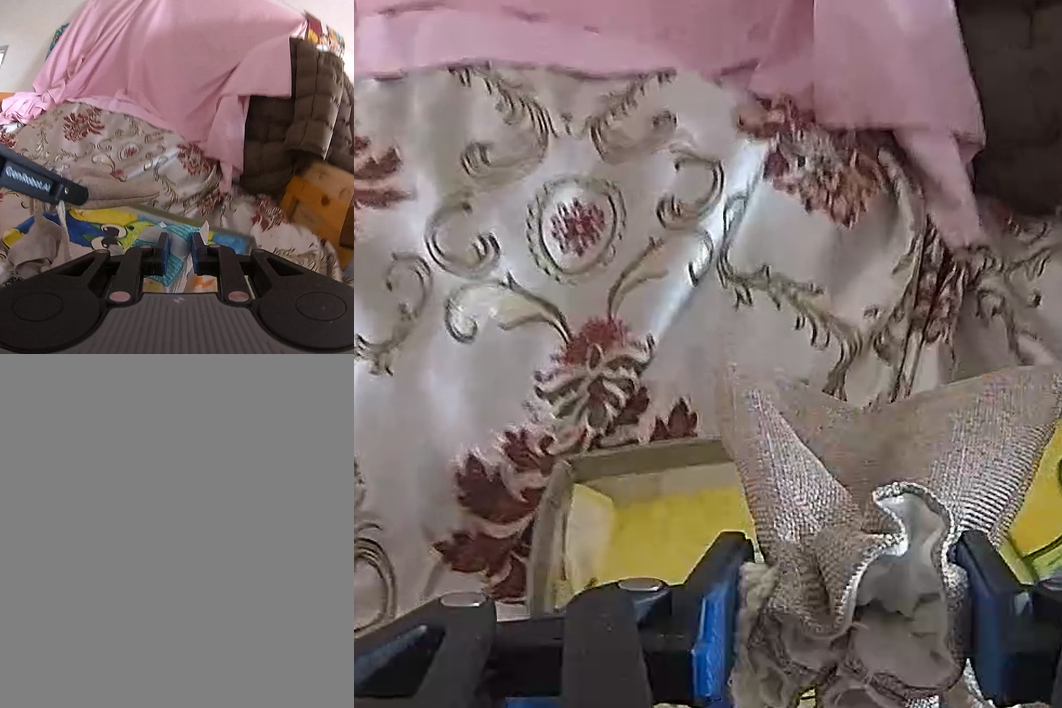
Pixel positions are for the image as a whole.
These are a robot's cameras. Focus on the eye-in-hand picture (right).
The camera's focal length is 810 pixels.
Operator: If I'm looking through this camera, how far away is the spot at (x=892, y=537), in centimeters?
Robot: It's roughly 13 cm from the lens.
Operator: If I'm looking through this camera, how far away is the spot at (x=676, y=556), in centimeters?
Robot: It's roughly 38 cm from the lens.
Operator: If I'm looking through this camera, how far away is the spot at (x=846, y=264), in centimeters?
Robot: It's roughly 52 cm from the lens.
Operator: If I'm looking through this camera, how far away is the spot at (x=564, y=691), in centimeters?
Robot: It's roughly 8 cm from the lens.
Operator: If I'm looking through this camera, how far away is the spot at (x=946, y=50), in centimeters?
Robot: It's roughly 60 cm from the lens.
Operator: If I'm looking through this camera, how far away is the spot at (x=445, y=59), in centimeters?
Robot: It's roughly 56 cm from the lens.
